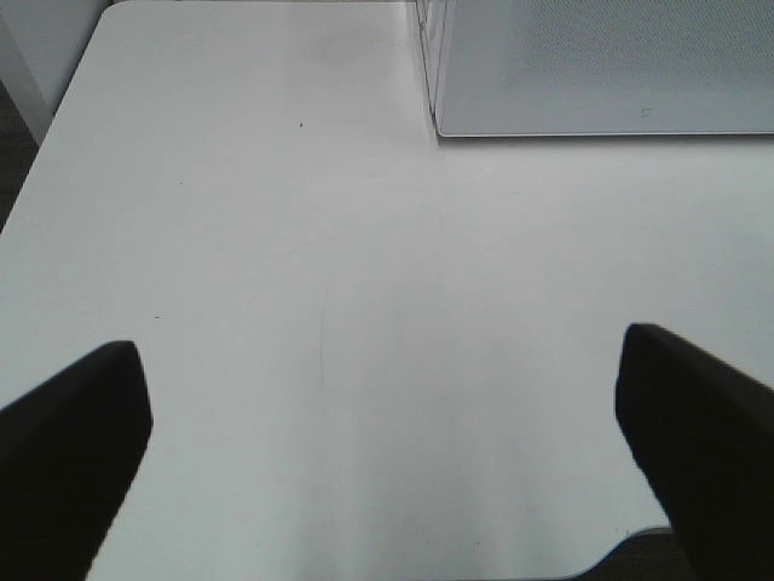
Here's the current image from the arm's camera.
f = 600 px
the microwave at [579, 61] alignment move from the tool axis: 0.162m right; 0.053m up
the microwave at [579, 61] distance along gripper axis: 0.404m
